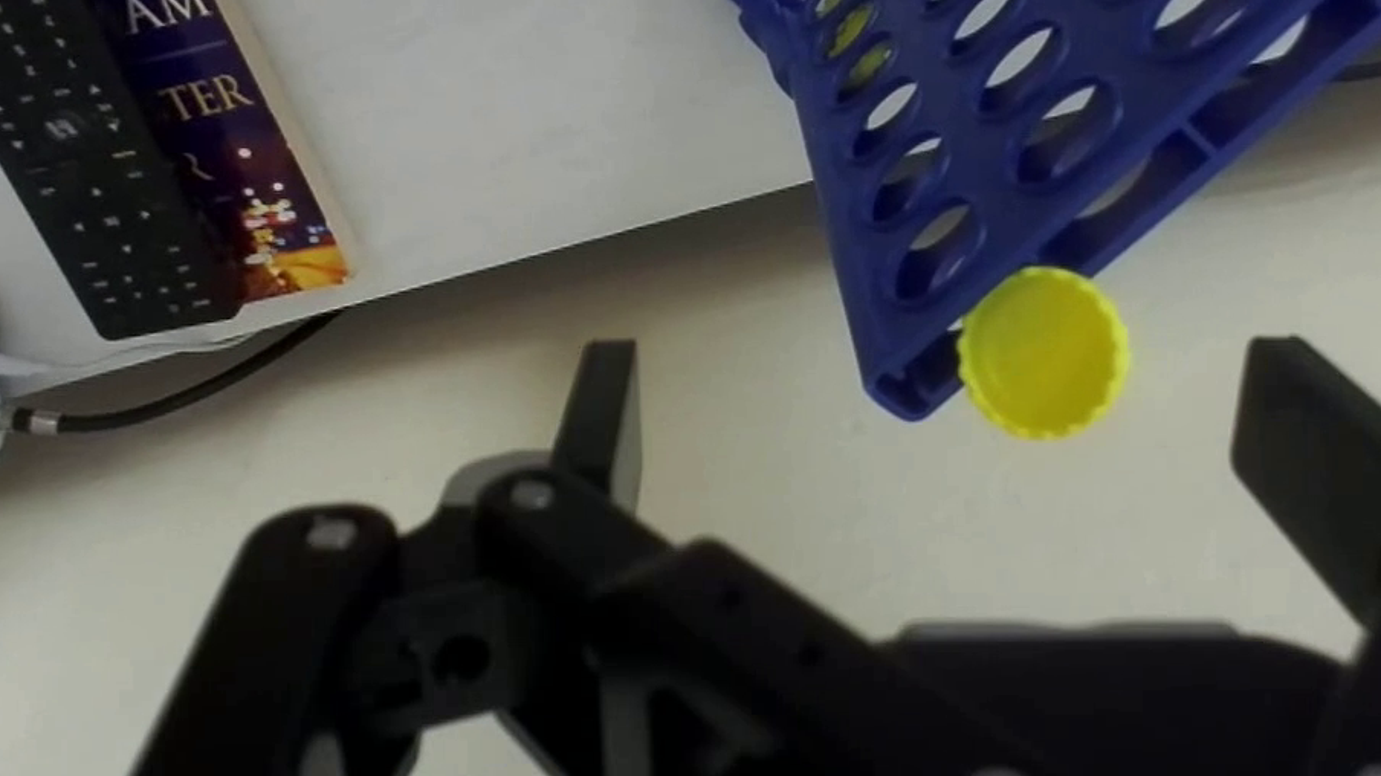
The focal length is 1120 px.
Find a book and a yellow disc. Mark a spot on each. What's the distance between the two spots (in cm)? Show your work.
Book: at (194, 54), depth ~ 39.8 cm
Yellow disc: at (1042, 353), depth ~ 20.5 cm
Offset in the image plane ~ 26.3 cm
Depth offset = 39.8 - 20.5 = 19.3 cm
Distance = sqrt(offset in the image plane**2 + depth offset**2) = sqrt(26.3**2 + 19.3**2) = 32.6 cm
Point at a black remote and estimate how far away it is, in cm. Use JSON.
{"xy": [64, 122], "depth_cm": 38.1}
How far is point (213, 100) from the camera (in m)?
0.408
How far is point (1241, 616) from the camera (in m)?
0.324
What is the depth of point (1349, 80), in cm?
51.0
